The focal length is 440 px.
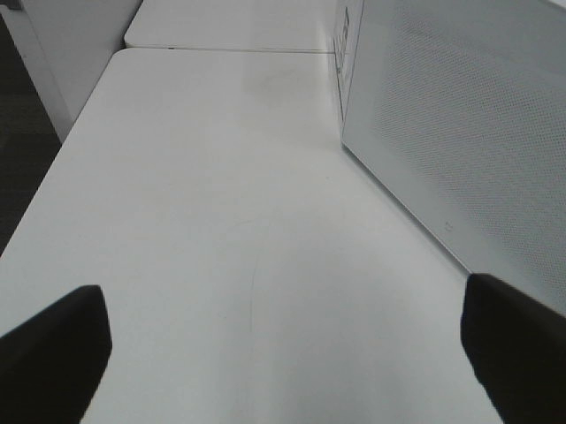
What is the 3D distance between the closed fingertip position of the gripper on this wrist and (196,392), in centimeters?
26.7

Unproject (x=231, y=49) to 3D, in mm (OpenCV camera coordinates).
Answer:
(-81, -232, 705)

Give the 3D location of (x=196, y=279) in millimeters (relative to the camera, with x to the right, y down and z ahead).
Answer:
(-81, 83, 416)

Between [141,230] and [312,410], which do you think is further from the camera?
[141,230]

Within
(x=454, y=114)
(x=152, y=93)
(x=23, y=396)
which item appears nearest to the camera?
(x=23, y=396)

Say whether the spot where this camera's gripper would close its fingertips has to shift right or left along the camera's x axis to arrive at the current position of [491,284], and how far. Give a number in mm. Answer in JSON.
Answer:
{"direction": "right", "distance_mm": 52}

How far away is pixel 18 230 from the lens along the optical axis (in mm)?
453

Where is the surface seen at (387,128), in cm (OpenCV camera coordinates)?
(10.9, -6.6, 45.0)

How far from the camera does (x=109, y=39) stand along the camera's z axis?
677 millimetres

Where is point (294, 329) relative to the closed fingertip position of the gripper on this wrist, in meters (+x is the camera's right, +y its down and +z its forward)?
(0.011, 0.088, 0.263)

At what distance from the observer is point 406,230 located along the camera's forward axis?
461mm

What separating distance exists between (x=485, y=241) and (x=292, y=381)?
0.204m

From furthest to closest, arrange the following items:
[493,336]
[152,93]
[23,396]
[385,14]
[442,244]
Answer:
1. [152,93]
2. [442,244]
3. [385,14]
4. [493,336]
5. [23,396]

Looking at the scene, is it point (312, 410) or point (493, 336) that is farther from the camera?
point (312, 410)

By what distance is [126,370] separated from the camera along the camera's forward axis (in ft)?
1.173

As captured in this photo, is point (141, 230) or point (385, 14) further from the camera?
point (141, 230)

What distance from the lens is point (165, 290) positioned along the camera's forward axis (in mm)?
408

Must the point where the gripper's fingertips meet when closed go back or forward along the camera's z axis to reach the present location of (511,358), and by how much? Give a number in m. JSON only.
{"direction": "back", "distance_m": 0.022}

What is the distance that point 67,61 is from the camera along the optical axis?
0.557 meters

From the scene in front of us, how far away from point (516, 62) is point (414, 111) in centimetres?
11.1

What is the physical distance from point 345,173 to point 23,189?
124.3cm

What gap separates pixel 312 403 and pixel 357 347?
0.199 ft

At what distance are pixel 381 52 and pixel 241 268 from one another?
0.807 feet

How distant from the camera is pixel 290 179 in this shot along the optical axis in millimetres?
510

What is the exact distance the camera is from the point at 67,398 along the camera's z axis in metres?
0.100

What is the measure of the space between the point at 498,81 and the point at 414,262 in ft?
0.624

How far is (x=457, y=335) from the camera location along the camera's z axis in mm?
384
